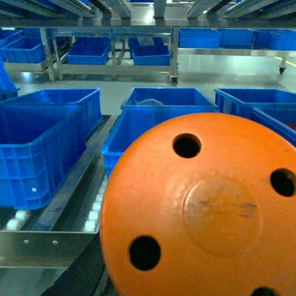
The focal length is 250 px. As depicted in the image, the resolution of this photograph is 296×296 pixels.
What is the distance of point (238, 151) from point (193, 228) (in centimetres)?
3.0

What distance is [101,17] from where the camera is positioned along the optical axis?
1.100 m

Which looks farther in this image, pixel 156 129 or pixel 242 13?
pixel 242 13

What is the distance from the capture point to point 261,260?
0.226ft

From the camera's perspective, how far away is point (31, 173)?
1.790 ft

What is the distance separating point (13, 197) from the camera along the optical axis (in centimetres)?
55.8

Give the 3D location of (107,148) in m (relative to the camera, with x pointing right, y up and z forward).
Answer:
(-0.082, -0.001, 0.509)

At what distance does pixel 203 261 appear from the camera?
7.0cm

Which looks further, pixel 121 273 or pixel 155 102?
pixel 155 102

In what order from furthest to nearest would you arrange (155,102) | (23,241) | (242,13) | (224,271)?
(155,102) > (242,13) > (23,241) > (224,271)

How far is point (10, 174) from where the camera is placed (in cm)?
53.9

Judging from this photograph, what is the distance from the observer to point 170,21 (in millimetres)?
1032

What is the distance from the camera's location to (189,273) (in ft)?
0.226

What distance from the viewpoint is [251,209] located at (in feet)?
0.241

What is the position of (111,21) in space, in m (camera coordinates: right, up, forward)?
(-0.160, 0.567, 1.115)

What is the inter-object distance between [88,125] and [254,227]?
1075 millimetres

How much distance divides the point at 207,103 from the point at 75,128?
528mm

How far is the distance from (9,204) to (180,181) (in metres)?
0.614

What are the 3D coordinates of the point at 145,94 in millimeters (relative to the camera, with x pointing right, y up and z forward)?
(-10, 285, 1329)

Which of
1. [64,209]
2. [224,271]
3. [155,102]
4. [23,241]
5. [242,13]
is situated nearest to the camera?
[224,271]

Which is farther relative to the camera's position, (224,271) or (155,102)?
(155,102)
